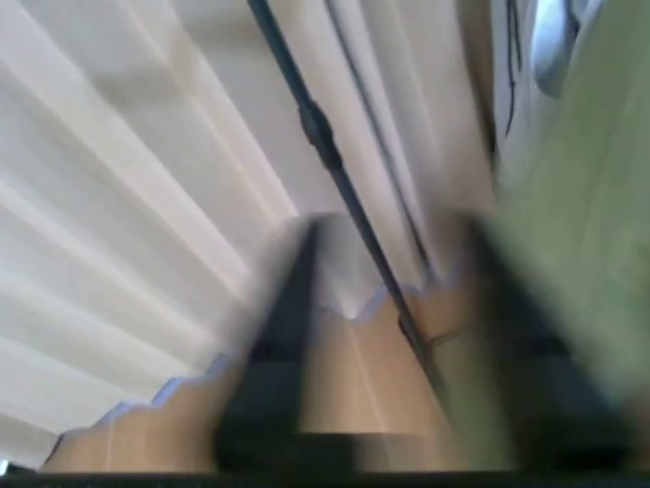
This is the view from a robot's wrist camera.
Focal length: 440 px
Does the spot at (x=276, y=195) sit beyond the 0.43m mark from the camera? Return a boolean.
true
